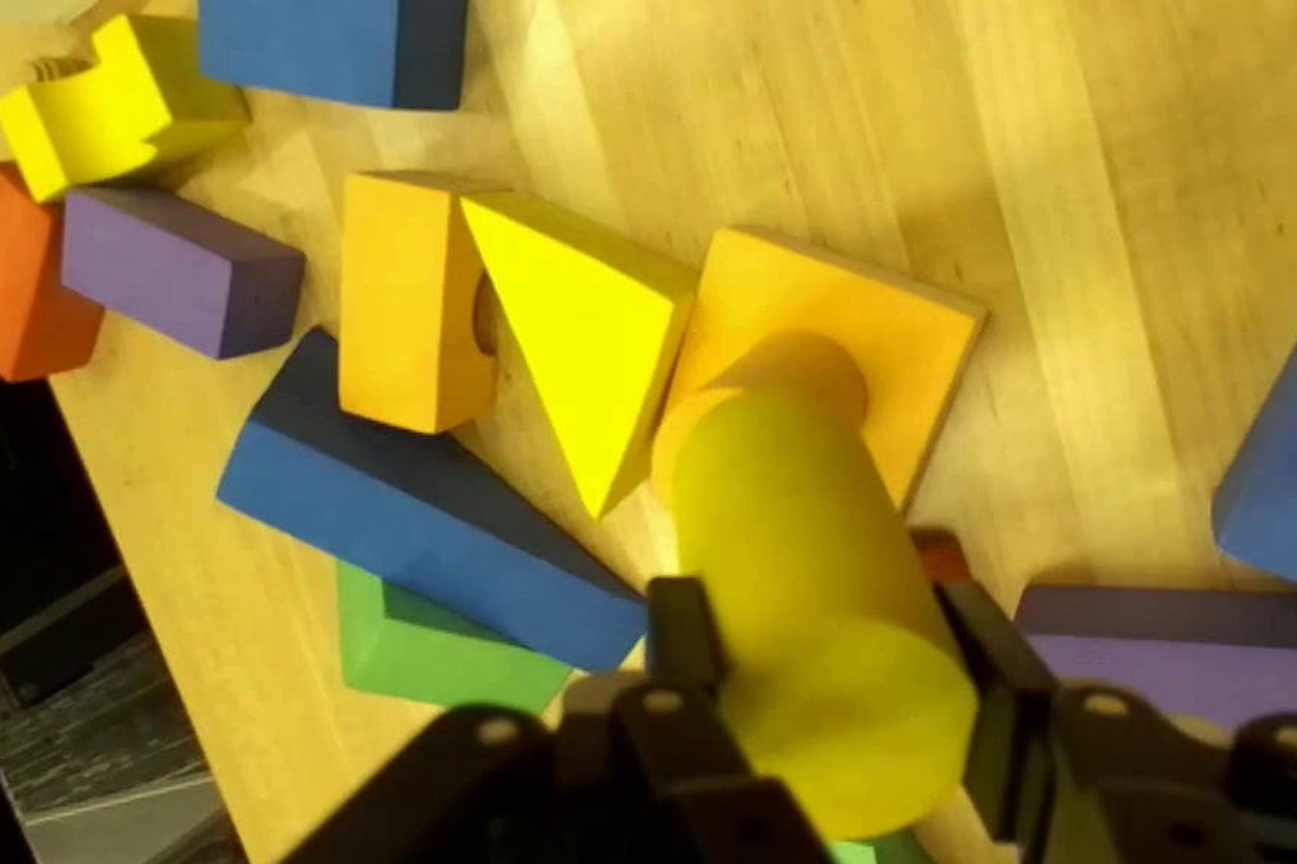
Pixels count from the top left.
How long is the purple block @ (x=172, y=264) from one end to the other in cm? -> 8.4
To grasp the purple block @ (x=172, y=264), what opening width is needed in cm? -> 4.8
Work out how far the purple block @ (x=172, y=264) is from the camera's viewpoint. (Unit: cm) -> 36.9
